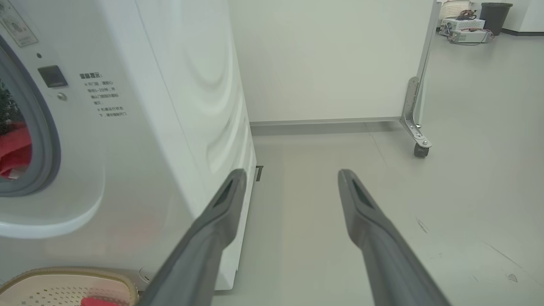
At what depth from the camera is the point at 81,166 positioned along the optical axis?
325 mm

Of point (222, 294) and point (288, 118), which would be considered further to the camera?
point (288, 118)

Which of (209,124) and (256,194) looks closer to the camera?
(209,124)

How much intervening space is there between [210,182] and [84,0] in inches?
11.07

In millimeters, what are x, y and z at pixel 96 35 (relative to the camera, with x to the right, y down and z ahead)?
(-156, -104, 217)

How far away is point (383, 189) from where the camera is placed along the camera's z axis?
2.429 ft

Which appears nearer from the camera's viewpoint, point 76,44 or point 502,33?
point 76,44

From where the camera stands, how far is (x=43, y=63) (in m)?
0.248

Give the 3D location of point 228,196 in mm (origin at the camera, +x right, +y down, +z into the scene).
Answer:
(-18, 17, 93)

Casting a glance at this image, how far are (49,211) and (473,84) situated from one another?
1.994 meters

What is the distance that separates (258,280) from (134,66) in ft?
1.617

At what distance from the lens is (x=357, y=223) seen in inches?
3.47

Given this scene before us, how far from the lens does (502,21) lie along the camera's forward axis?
2612 mm

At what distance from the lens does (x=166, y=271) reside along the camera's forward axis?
6.3cm

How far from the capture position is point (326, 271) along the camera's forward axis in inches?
21.01

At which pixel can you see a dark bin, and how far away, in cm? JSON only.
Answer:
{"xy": [493, 15], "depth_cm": 260.9}

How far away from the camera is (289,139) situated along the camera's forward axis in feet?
3.438

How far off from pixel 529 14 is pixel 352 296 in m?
3.963
